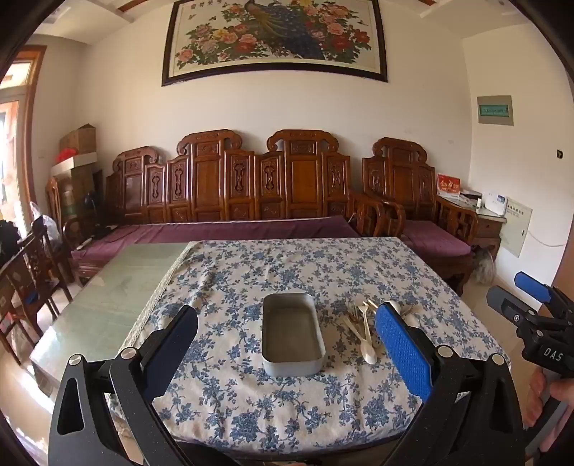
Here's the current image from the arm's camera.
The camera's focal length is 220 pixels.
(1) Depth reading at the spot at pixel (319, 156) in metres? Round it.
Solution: 1.5
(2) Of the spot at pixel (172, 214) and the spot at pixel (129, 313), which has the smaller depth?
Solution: spot at pixel (129, 313)
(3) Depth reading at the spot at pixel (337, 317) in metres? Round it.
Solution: 0.5
